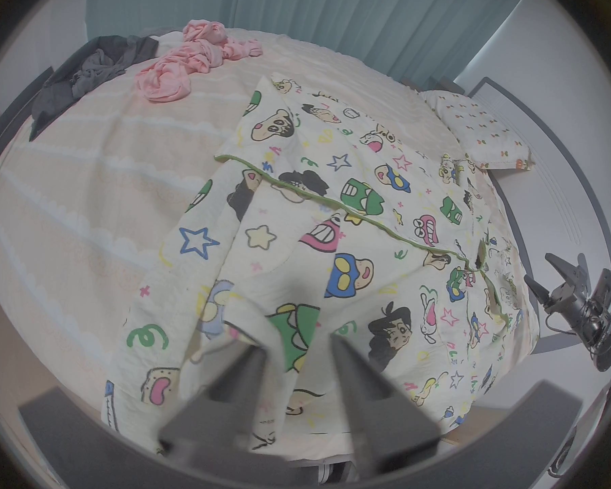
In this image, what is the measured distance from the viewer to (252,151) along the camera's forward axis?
152mm

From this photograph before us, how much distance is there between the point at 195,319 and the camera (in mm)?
87

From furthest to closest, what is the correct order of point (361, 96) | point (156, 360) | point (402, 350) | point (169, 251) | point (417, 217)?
point (361, 96) → point (417, 217) → point (402, 350) → point (169, 251) → point (156, 360)

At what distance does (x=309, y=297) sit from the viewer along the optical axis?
115 millimetres

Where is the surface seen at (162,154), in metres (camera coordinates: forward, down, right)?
(0.132, -0.091, -0.142)

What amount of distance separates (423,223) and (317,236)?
0.158m

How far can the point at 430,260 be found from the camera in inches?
6.93

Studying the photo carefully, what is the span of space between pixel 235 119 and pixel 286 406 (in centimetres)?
27.5

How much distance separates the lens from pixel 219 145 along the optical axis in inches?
6.01

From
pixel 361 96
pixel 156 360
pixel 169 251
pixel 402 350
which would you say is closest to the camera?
pixel 156 360

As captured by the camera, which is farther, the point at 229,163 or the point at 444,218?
the point at 444,218

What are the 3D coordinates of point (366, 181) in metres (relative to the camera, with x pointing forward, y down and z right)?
(0.189, -0.072, 0.070)

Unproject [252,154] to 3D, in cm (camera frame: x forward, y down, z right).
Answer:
(15.1, -8.5, -5.0)

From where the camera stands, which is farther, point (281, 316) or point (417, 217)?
point (417, 217)

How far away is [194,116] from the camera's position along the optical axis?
0.161 metres

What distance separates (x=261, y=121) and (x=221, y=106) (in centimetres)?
7.9

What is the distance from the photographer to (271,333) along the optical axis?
10.4cm

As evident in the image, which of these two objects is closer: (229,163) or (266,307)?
(266,307)

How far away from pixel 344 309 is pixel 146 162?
0.742 feet

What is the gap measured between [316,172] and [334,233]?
74 mm

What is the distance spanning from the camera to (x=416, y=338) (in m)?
0.136

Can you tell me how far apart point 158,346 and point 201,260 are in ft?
0.199

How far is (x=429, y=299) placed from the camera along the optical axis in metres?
0.157
